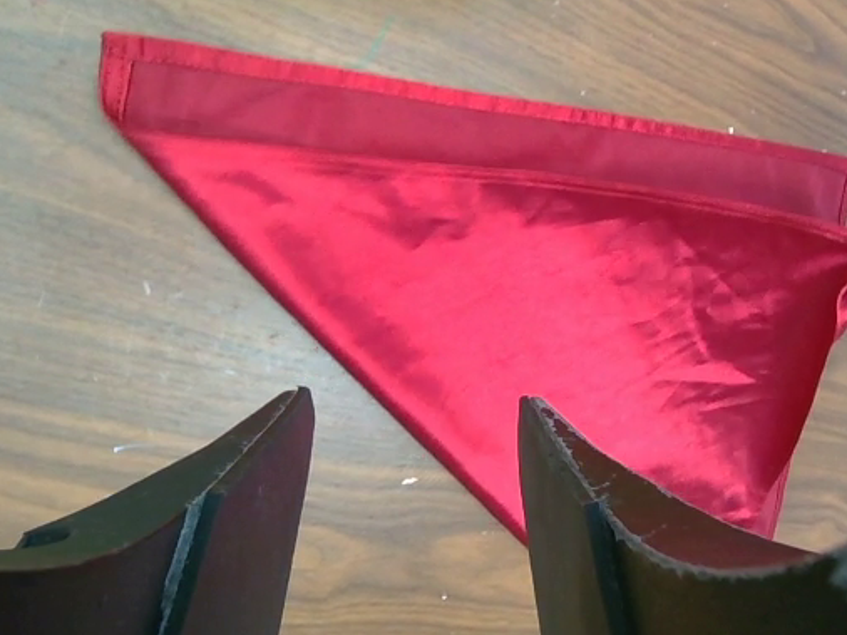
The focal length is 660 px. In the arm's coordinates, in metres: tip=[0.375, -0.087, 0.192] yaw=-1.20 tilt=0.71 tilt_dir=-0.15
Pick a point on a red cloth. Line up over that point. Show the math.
Red cloth: pixel (481, 250)
Going straight down, the gripper lands at: (280, 266)
Offset right in the image ≈ 0.105 m
Offset up in the image ≈ 0.001 m
Image right, in the arm's axes = (cos(yaw), sin(yaw)) = (cos(-1.20), sin(-1.20)) = (0.362, -0.932)
Image up, in the arm's axes = (-sin(yaw), cos(yaw)) = (0.932, 0.362)
Move = offset right × image right + offset up × image up = 0.105 × (0.362, -0.932) + 0.001 × (0.932, 0.362) = (0.039, -0.097) m
Goal = tip + move = (0.375, -0.087) + (0.039, -0.097) = (0.414, -0.184) m
Distance to move = √(0.039² + (-0.097)²) = 0.105 m
Lined up to begin with (within 0.02 m)? 0.105 ≥ 0.02, so no
